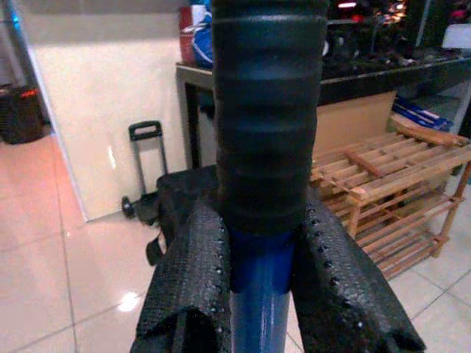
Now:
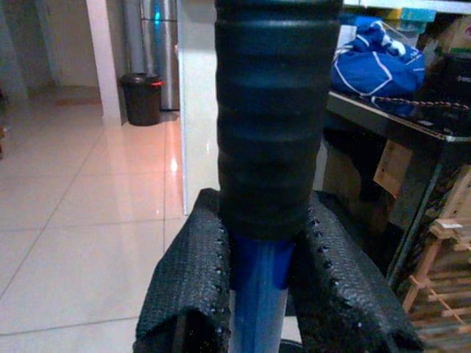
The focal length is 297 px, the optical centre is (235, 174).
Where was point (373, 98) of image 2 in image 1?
hidden
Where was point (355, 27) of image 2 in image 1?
[204, 6]
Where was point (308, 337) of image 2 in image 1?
on the gripper
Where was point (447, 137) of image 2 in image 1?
hidden
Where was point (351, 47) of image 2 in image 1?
[205, 24]
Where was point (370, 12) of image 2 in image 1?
out of view
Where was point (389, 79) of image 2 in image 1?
hidden
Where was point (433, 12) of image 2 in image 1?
out of view
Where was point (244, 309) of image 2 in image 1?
on the gripper
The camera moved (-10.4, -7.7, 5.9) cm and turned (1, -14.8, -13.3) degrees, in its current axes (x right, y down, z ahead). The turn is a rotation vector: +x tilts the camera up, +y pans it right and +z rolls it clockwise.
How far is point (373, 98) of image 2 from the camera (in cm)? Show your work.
Match in image 1: hidden, so can't triangulate
Depth by eye: about 94.4 cm
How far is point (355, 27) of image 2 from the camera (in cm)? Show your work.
Match in image 1: (204, 6)
Lens distortion: small
Corrected for the turn = (204, 6) rotated by (-1, 14.8, 13.3) degrees = (320, 15)
Disparity in x = 320 - 355 = -35 px
Pixels from centre = 320 - 235 = 85 px
Depth = (focal length * move right - pixels from centre * move ahead) / disparity = (297 * (-10.4) - 85 * 5.9) / (-35) = (-3088.8 - 501.5) / (-35) = -3590.3 / (-35) = 102.6 cm
